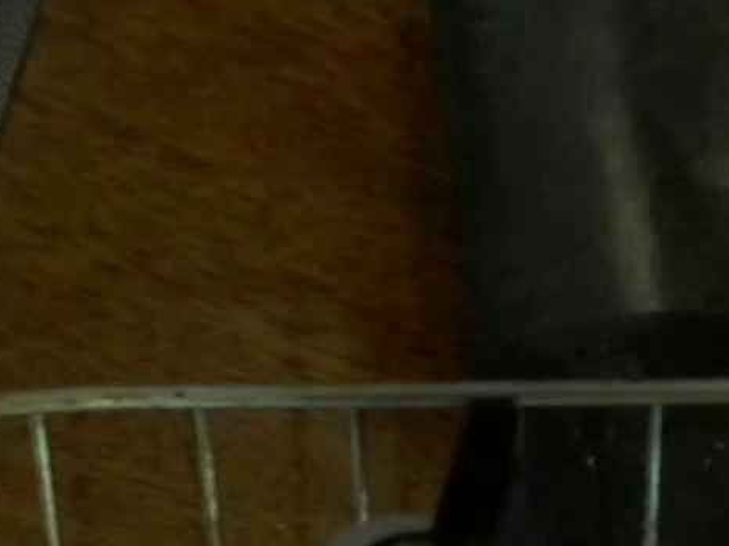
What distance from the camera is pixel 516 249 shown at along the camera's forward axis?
0.178 metres

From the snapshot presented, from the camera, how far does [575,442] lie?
0.610ft

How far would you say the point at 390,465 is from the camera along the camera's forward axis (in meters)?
0.201

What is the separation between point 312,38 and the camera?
0.188 meters

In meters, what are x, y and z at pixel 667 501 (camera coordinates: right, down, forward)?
(0.051, 0.039, 0.187)

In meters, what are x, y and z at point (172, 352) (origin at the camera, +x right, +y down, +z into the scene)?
(-0.031, 0.013, 0.201)

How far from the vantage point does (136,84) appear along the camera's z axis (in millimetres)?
193

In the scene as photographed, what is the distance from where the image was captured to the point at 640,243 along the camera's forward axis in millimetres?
176

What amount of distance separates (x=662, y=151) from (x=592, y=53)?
1.9 cm

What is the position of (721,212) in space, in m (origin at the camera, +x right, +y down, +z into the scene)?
(0.056, -0.010, 0.174)

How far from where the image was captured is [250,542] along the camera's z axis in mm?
206

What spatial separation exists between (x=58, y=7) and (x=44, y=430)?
0.225ft

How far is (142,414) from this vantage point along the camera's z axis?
0.203 meters

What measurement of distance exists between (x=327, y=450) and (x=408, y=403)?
1.7 centimetres

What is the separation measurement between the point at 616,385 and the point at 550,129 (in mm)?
42

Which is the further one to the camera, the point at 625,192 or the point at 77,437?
the point at 77,437

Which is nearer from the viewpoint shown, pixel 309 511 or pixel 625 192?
pixel 625 192

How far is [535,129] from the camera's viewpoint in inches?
6.87

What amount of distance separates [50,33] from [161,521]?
0.082 meters

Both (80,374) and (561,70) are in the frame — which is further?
(80,374)

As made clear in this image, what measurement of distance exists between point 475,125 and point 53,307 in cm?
7.6
